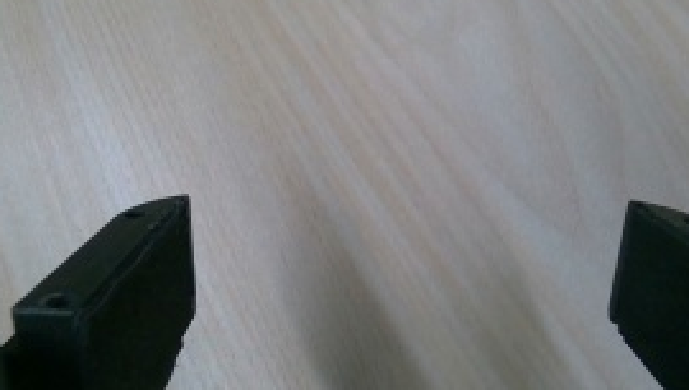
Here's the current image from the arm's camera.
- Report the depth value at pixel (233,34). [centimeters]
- That's 15.7 centimeters.
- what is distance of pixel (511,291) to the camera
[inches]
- Close to 5.3 inches.
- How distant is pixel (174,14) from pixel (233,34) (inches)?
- I'd say 0.8 inches.
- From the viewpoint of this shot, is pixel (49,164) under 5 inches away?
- no
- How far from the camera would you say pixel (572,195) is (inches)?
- Its depth is about 5.4 inches.
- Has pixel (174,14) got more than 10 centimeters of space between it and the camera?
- yes
